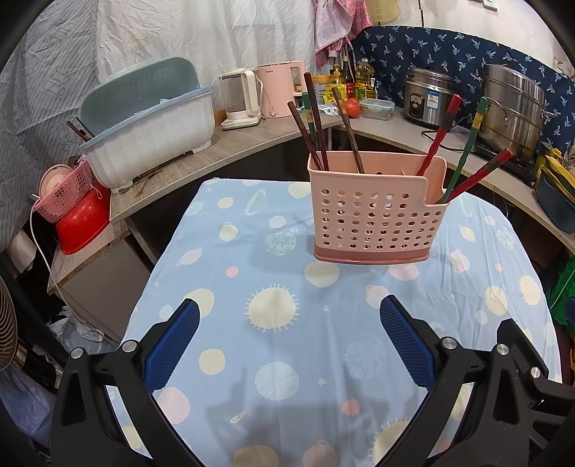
From the camera's point of view, which is nearer: the pink perforated utensil holder at pixel (373, 212) or the dish drainer tub at pixel (151, 121)? Reply in plain English.
Checking the pink perforated utensil holder at pixel (373, 212) against the dish drainer tub at pixel (151, 121), the one with less depth is the pink perforated utensil holder.

From the camera, how far is the blue patterned tablecloth at pixel (287, 323)? Reply in plain English.
The blue patterned tablecloth at pixel (287, 323) is at a depth of 0.254 meters.

I want to know how far the surface at (387, 365) is from the camera. Reply in plain English.
The distance from the camera to the surface at (387, 365) is 0.196 meters.

I'd like the distance from the camera to the surface at (173, 148). Reply in plain English.
The surface at (173, 148) is at a depth of 0.511 meters.

camera to the surface at (196, 151) distance pls
Reply in plain English.
The depth at the surface at (196, 151) is 0.576 meters.

How far off is the surface at (401, 294) from whoever took this picture? Reply in plain English.
The distance from the camera to the surface at (401, 294) is 0.259 meters.

Am I right that the surface at (197, 414) is closer to the camera than the surface at (164, 157), or not?
Yes

distance from the blue patterned tablecloth at pixel (287, 323) to the dish drainer tub at pixel (151, 121)? Reply in plain English.
In the real scene, the blue patterned tablecloth at pixel (287, 323) and the dish drainer tub at pixel (151, 121) are separated by 0.537 meters, point to point.

